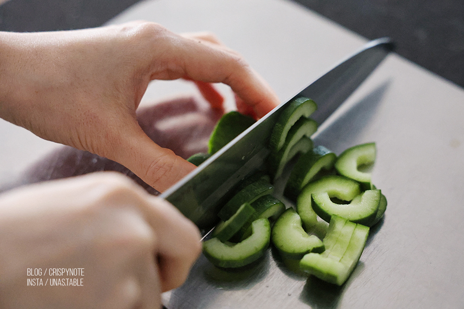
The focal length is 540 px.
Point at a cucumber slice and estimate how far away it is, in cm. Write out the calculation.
Position in the image: (349, 210)
Edge pixels: (312, 206), (378, 207)
Size in the image = sqrt((378 - 312)^2 + (207 - 206)^2) = 66 px
Physical size ≈ 3.9 cm
Distance from the camera = focal length * physical size / size in the image = 540 * 3.9 / 66 = 31.9 cm
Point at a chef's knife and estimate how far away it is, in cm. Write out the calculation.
Position in the image: (255, 139)
Edge pixels: (179, 209), (387, 40)
Size in the image = sqrt((387 - 179)^2 + (209 - 40)^2) = 268 px
Physical size ≈ 16.1 cm
Distance from the camera = focal length * physical size / size in the image = 540 * 16.1 / 268 = 32.4 cm
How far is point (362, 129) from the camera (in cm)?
40.8
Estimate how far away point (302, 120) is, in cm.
34.6
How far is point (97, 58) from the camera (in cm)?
35.2
